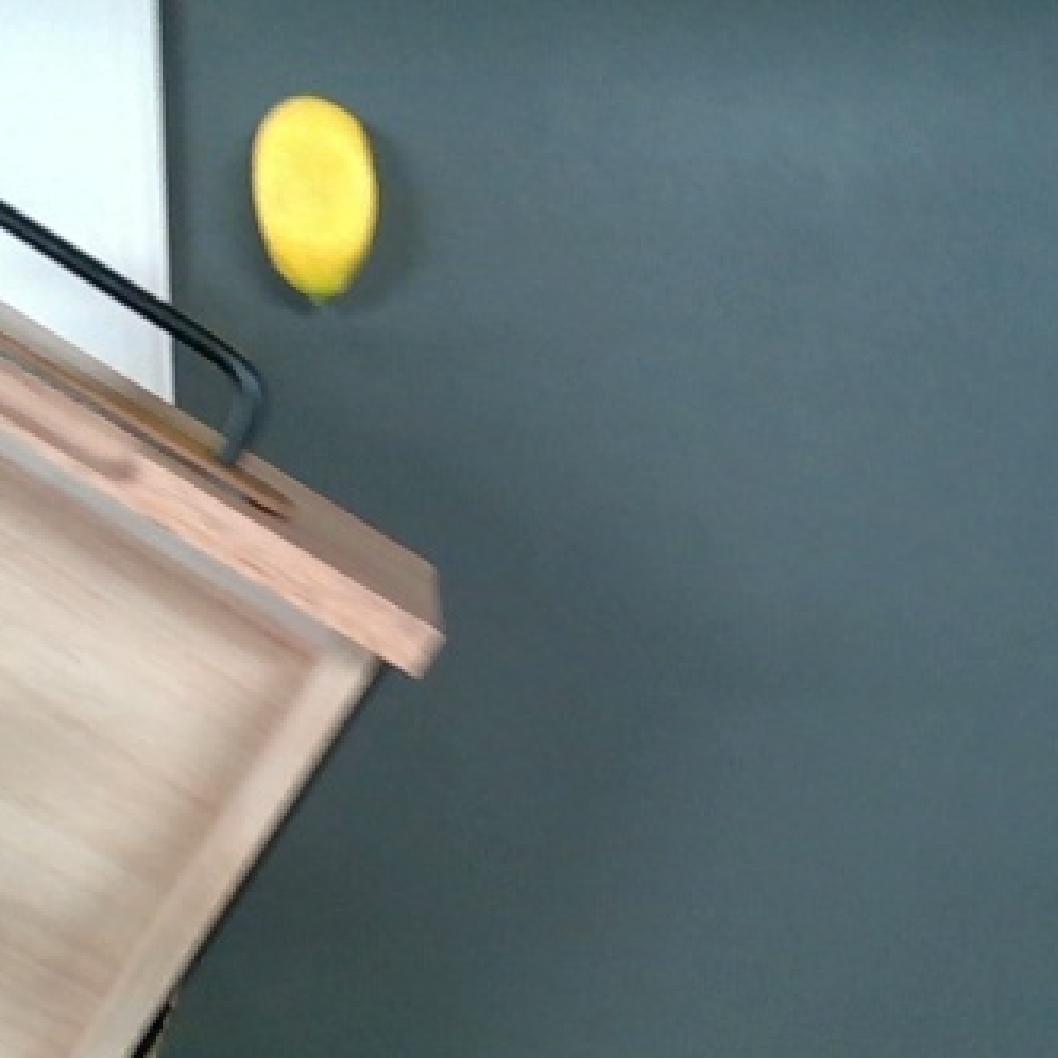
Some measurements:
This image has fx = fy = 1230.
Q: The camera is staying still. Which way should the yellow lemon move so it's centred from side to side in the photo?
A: right
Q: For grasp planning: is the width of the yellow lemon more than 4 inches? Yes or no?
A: no
